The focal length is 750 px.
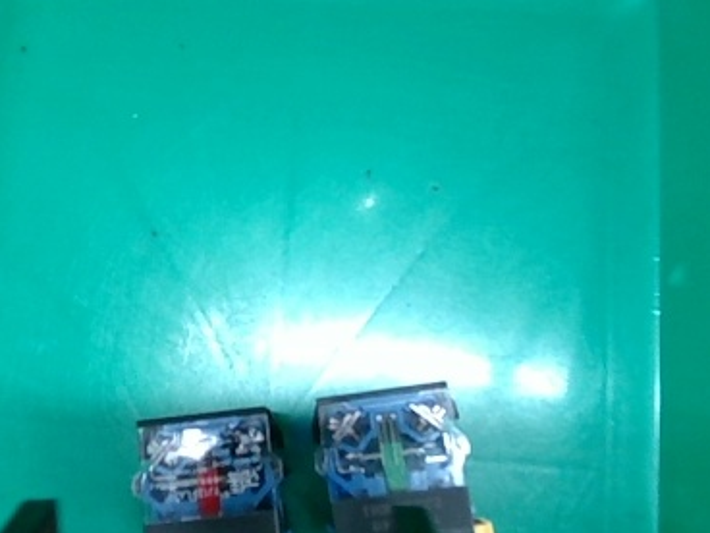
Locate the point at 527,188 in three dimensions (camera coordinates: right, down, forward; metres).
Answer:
(0.049, -0.022, 0.221)

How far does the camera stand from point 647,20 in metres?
0.234

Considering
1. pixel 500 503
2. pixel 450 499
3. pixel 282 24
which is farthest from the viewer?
pixel 282 24

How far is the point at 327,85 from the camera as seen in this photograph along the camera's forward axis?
0.740 feet

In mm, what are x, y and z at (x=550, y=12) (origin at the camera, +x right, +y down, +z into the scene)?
(59, -77, 234)

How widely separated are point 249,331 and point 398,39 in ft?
0.326

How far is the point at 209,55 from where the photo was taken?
0.741ft

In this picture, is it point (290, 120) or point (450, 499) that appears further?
point (290, 120)

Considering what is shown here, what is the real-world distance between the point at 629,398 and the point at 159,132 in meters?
0.154

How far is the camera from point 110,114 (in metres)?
0.221

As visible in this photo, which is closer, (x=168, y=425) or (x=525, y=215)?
(x=168, y=425)

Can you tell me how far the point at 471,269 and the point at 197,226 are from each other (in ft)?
0.261

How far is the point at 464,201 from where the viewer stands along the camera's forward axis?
8.64 inches

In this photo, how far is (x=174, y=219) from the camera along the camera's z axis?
21.5cm

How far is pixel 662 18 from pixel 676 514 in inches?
5.60

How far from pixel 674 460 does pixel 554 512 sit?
1.34 inches

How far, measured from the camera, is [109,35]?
8.88 inches

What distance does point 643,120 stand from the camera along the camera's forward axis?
0.226 meters

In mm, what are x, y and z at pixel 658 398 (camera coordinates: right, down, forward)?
(82, 36, 211)

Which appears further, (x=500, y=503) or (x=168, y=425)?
(x=500, y=503)

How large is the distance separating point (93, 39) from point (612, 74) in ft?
0.518

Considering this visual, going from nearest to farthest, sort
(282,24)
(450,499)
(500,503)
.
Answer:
1. (450,499)
2. (500,503)
3. (282,24)

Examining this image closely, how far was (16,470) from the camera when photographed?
0.202m
